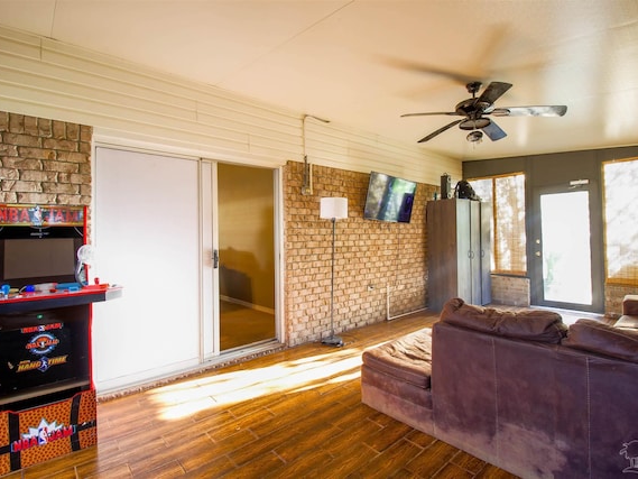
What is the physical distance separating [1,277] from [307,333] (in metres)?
3.09

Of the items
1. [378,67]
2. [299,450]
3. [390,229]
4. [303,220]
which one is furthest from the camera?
[390,229]

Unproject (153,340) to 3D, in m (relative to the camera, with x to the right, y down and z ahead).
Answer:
(-1.60, 0.98, 3.33)

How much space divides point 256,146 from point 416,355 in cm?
278

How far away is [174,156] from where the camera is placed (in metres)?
3.48

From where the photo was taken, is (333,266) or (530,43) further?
(333,266)

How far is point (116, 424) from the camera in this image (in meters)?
2.57

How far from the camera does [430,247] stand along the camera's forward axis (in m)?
6.42

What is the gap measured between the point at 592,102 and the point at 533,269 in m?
3.47

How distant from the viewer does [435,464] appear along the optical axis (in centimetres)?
206

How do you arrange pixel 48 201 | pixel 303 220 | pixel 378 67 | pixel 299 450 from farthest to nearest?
pixel 303 220 → pixel 378 67 → pixel 48 201 → pixel 299 450

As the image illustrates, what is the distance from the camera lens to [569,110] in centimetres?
413

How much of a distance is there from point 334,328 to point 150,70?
3691 millimetres

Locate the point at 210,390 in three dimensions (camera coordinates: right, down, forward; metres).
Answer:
(-0.98, 1.37, 3.11)

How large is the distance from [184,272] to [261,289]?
2690mm

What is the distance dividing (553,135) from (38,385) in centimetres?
663

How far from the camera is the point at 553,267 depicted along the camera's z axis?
6247 mm

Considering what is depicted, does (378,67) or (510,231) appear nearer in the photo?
(378,67)

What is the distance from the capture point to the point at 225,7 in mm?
2319

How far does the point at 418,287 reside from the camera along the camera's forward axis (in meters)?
6.25

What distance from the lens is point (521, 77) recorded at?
10.9ft

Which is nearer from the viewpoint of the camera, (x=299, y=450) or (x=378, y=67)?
(x=299, y=450)

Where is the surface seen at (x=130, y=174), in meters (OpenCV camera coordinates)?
(-1.76, -0.61, 3.22)
